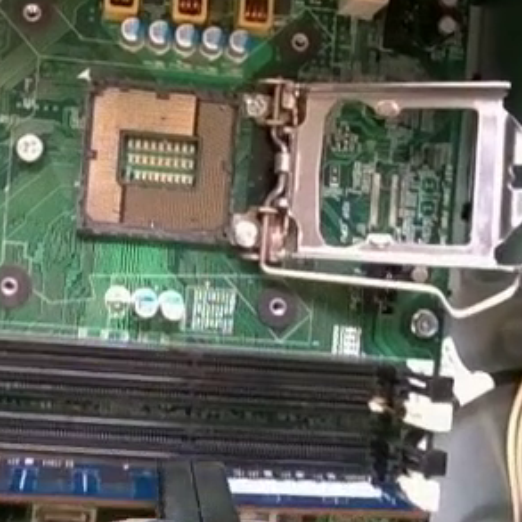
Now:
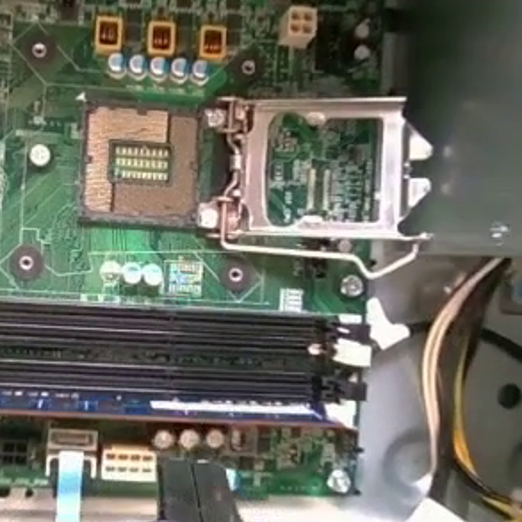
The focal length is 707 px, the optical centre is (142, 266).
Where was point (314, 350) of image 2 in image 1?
[376, 406]
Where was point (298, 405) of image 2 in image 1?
[358, 480]
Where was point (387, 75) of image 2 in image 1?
[472, 58]
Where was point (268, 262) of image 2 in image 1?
[318, 292]
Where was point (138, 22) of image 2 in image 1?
out of view
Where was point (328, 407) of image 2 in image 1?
[395, 481]
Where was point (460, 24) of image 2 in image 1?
out of view
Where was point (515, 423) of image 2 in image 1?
out of view
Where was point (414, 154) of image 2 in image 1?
[520, 157]
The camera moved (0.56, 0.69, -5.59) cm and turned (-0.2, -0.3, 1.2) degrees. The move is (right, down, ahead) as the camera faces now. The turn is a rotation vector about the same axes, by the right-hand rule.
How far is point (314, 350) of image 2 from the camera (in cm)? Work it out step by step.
Match in image 1: (376, 406)
Lens distortion: small
With the camera's turn undone = (376, 406) rotated by (0.2, 0.3, -1.2) degrees = (383, 399)
Disparity in x = 383 - 314 = 69 px
Pixels from centre = 383 - 142 = 241 px
Depth = (focal length * move right - pixels from centre * move ahead) / disparity = (707 * 0.56 - 241 * (-5.59)) / 69 = (395.92 - (-1347.19)) / 69 = 1743.11 / 69 = 25.3 cm
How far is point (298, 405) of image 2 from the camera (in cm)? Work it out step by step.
Match in image 1: (358, 480)
Lens distortion: small
With the camera's turn undone = (358, 480) rotated by (0.2, 0.3, -1.2) degrees = (366, 473)
Disparity in x = 366 - 298 = 68 px
Pixels from centre = 366 - 142 = 224 px
Depth = (focal length * move right - pixels from centre * move ahead) / disparity = (707 * 0.56 - 224 * (-5.59)) / 68 = (395.92 - (-1252.16)) / 68 = 1648.08 / 68 = 24.2 cm
